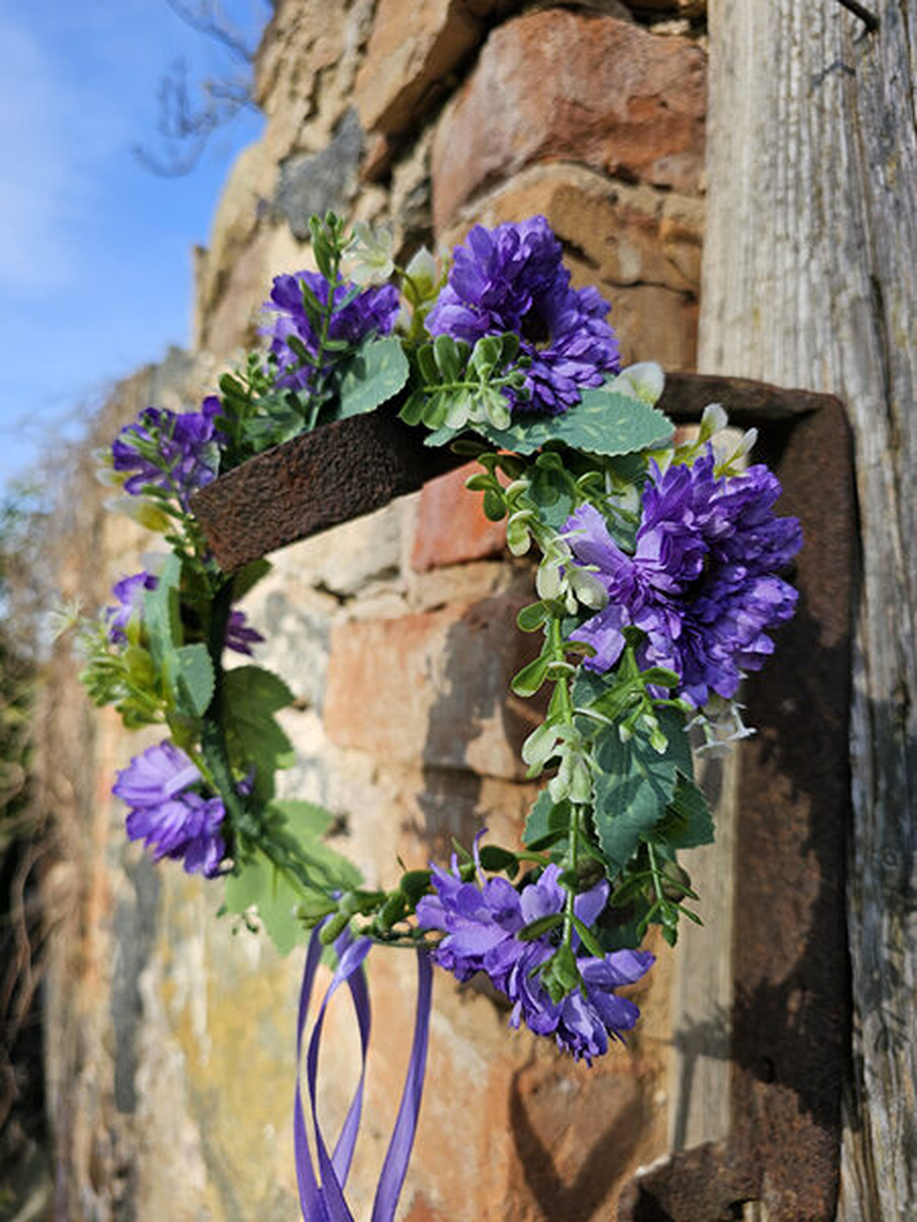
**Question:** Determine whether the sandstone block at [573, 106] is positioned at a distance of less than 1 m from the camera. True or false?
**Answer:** True.

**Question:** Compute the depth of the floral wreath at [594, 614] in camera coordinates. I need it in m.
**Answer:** Approx. 0.31 m.

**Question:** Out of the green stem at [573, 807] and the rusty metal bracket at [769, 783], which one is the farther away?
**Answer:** The rusty metal bracket.

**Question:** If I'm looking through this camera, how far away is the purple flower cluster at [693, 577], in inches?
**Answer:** Approx. 11 in.

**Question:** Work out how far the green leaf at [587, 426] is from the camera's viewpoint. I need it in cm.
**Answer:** Approx. 32 cm.

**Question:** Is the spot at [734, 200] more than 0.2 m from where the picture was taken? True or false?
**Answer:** True.

